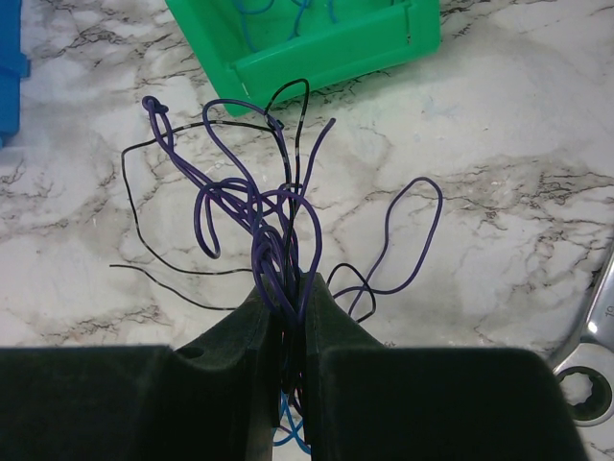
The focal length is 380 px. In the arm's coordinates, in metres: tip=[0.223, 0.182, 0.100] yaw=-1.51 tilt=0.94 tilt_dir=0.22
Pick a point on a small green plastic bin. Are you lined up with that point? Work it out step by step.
Small green plastic bin: pixel (371, 36)
Going straight down, the gripper lands at: (329, 271)
Offset right in the picture ≈ 0.031 m
Offset up in the picture ≈ 0.120 m
Picture right, in the arm's axes = (cos(yaw), sin(yaw)) = (cos(-1.51), sin(-1.51)) = (0.061, -0.998)
Picture up, in the arm's axes = (-sin(yaw), cos(yaw)) = (0.998, 0.061)
Move = offset right · picture right + offset up · picture up = 0.031 · (0.061, -0.998) + 0.120 · (0.998, 0.061) = (0.122, -0.024) m
New position = tip + move = (0.223, 0.182) + (0.122, -0.024) = (0.345, 0.158) m
Distance to move = √(0.122² + (-0.024)²) = 0.124 m
Lined up (within 0.02 m)? 0.124 ≥ 0.02, so no
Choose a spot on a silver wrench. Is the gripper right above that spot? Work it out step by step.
Silver wrench: pixel (587, 354)
Going straight down, the gripper lands at: (329, 271)
Offset right in the picture ≈ 0.139 m
Offset up in the picture ≈ -0.045 m
Picture right, in the arm's axes = (cos(yaw), sin(yaw)) = (cos(-1.51), sin(-1.51)) = (0.061, -0.998)
Picture up, in the arm's axes = (-sin(yaw), cos(yaw)) = (0.998, 0.061)
Move = offset right · picture right + offset up · picture up = 0.139 · (0.061, -0.998) + (-0.045) · (0.998, 0.061) = (-0.036, -0.141) m
New position = tip + move = (0.223, 0.182) + (-0.036, -0.141) = (0.187, 0.041) m
Distance to move = √((-0.036)² + (-0.141)²) = 0.146 m
Lined up (within 0.02 m)? 0.146 ≥ 0.02, so no
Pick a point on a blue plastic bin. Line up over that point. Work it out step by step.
Blue plastic bin: pixel (17, 67)
Going straight down, the gripper lands at: (329, 271)
Offset right in the picture ≈ -0.220 m
Offset up in the picture ≈ 0.145 m
Picture right, in the arm's axes = (cos(yaw), sin(yaw)) = (cos(-1.51), sin(-1.51)) = (0.061, -0.998)
Picture up, in the arm's axes = (-sin(yaw), cos(yaw)) = (0.998, 0.061)
Move = offset right · picture right + offset up · picture up = -0.220 · (0.061, -0.998) + 0.145 · (0.998, 0.061) = (0.131, 0.228) m
New position = tip + move = (0.223, 0.182) + (0.131, 0.228) = (0.354, 0.410) m
Distance to move = √(0.131² + 0.228²) = 0.263 m
Lined up already (within 0.02 m)? 0.263 ≥ 0.02, so no
